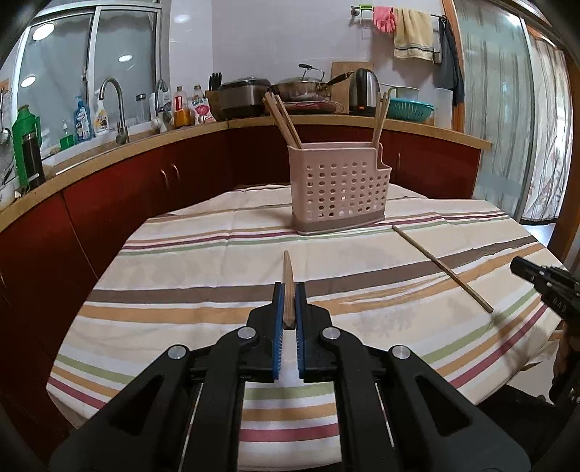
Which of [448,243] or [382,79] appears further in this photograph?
[382,79]

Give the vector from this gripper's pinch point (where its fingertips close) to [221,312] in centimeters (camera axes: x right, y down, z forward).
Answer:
(-8.1, 5.7, 11.6)

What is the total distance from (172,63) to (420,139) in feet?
5.062

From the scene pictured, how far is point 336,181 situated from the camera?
0.346m

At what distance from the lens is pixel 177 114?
1.048 meters

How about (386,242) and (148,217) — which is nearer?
(386,242)

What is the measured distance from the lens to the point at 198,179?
0.854m

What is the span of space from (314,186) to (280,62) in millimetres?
1359

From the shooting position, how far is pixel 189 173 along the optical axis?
2.623 feet

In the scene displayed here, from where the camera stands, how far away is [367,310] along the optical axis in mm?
239

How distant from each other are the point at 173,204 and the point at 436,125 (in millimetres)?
1291

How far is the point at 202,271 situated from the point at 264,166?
0.771 meters

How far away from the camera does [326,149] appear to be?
1.022 ft

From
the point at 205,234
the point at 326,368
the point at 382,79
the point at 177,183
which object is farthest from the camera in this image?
the point at 382,79

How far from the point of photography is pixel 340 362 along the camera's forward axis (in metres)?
0.064

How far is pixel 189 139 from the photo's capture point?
2.488 ft

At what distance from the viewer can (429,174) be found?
70.3 centimetres

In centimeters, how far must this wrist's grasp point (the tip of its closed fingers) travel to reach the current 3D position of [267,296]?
14.6

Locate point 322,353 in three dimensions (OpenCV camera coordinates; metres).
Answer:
(0.012, 0.043, 0.072)

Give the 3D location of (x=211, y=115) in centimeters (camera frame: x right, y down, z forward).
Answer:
(-44.9, -68.3, 109.5)

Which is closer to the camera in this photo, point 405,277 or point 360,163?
point 405,277

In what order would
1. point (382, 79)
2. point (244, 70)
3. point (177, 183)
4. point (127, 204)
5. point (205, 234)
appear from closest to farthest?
point (205, 234) → point (127, 204) → point (177, 183) → point (382, 79) → point (244, 70)

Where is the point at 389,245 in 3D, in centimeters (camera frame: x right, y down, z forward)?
(16.4, 1.8, 34.6)

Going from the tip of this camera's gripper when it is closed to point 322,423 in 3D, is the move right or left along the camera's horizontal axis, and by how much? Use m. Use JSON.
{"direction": "right", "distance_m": 0.027}

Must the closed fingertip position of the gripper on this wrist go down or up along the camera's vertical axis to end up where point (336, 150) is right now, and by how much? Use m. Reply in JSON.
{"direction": "up", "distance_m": 0.161}

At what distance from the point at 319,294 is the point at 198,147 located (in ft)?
2.653

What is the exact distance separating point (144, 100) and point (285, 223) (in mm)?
1329
